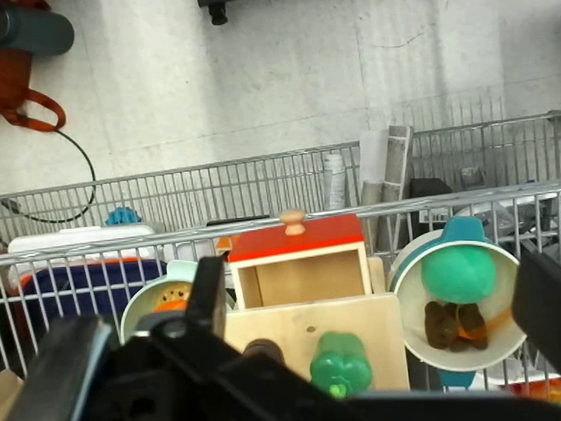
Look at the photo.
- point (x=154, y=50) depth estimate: 121.4 cm
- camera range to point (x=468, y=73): 117.7 cm
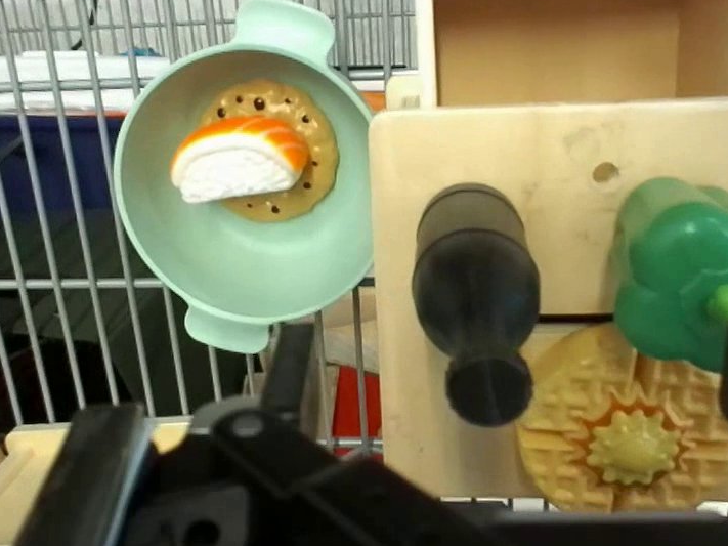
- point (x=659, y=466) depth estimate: 24.3 cm
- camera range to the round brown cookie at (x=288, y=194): 34.6 cm
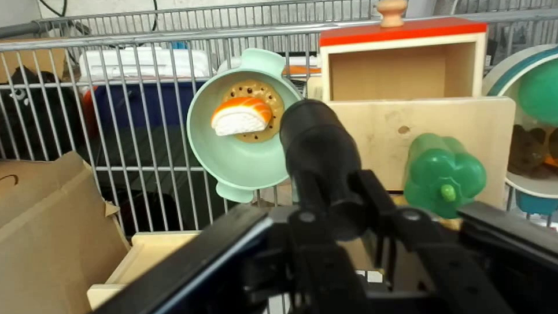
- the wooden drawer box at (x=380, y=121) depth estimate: 31.6 cm
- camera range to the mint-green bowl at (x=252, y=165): 43.8 cm
